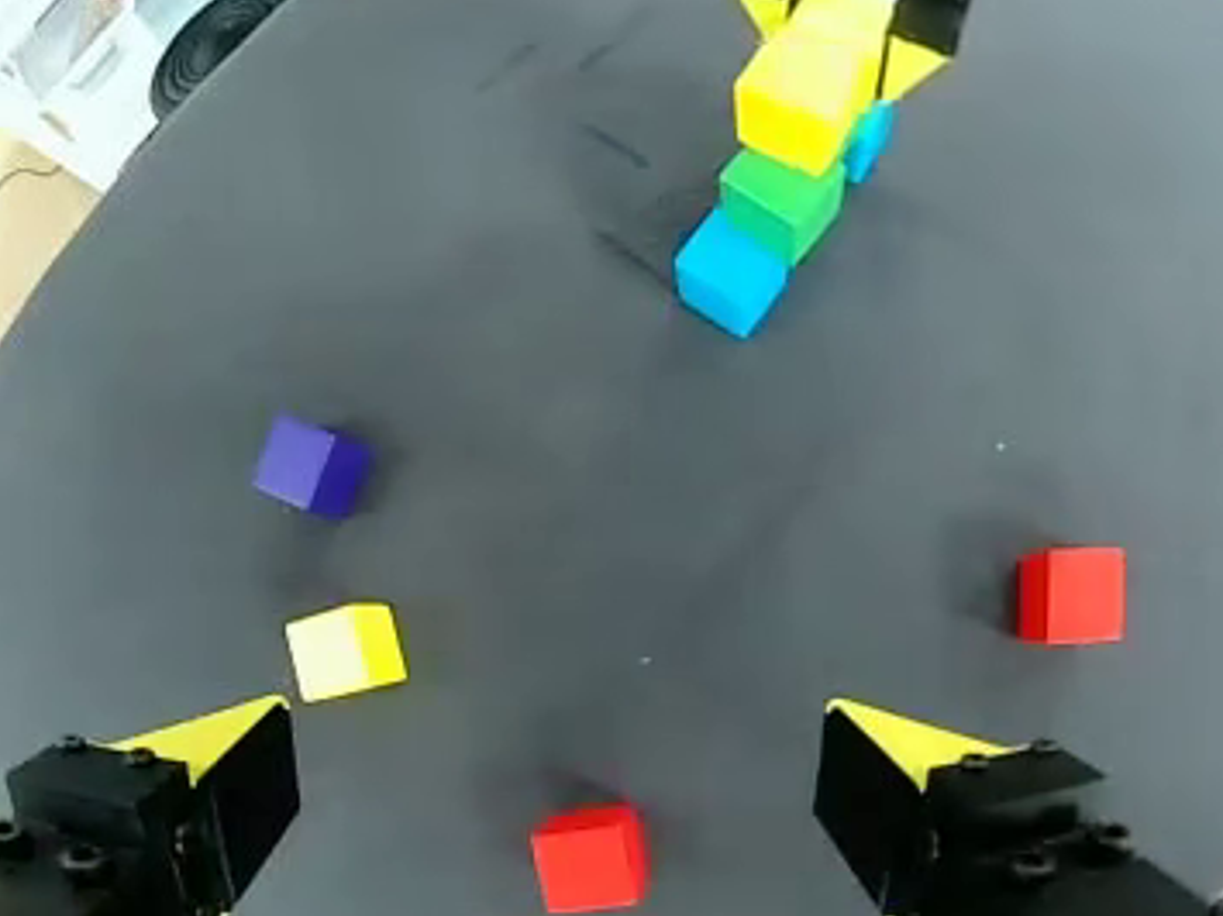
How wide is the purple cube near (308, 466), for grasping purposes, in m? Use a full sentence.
The estimated width of the purple cube near (308, 466) is 0.041 m.
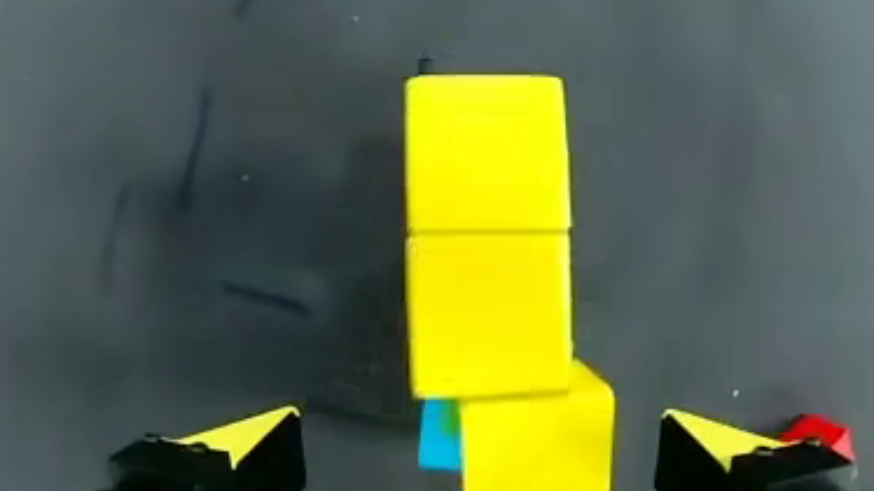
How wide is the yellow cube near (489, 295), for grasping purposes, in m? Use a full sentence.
The estimated width of the yellow cube near (489, 295) is 0.030 m.
